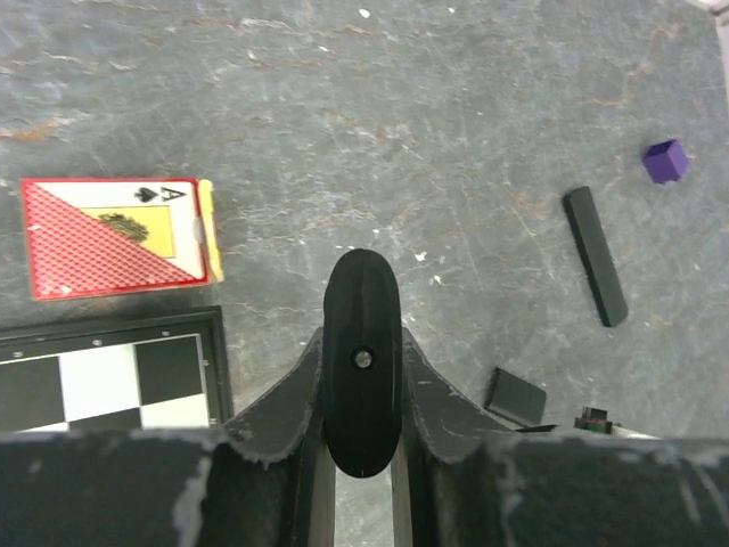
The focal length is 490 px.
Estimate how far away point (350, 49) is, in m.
0.39
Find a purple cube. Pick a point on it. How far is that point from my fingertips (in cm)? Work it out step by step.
Where the fingertips would meet: at (364, 336), depth ~ 14.9 cm
Purple cube: at (666, 162), depth ~ 57.4 cm
Forward = object depth - fingertip depth = 57.4 - 14.9 = 42.5 cm
Right of the fingertips ~ 34.9 cm
Down from the fingertips ~ -15.1 cm
Total distance = sqrt(forward**2 + right**2 + down**2) = sqrt(42.5**2 + 34.9**2 + (-15.1)**2) = 57.0 cm
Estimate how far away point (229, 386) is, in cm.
30.1
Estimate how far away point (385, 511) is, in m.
0.37
